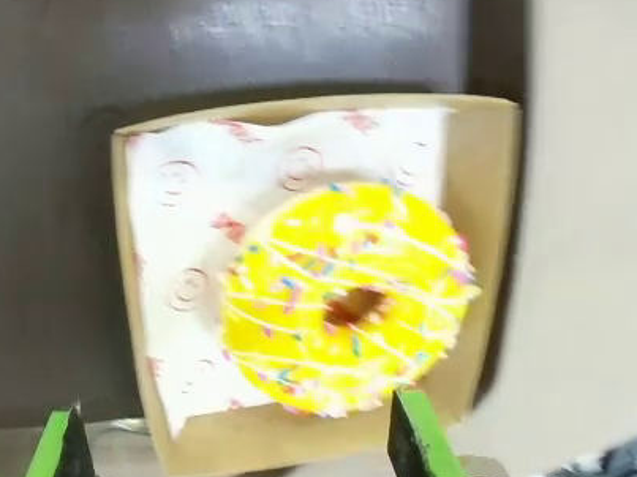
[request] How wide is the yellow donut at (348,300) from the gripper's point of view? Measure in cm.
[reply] 9.1 cm
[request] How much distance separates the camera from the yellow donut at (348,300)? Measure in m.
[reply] 0.197 m
